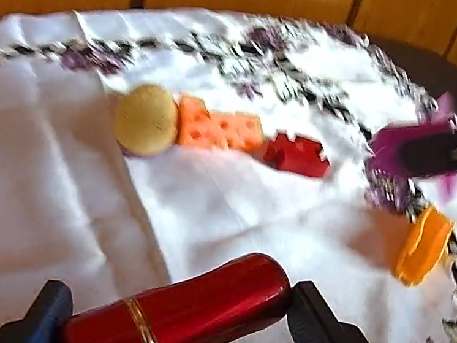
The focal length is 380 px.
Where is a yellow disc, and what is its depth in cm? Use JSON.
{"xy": [145, 120], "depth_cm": 24.3}
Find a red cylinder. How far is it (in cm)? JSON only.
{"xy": [132, 342], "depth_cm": 9.1}
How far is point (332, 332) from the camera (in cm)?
8.1
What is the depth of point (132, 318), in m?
0.10
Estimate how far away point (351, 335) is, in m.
0.08
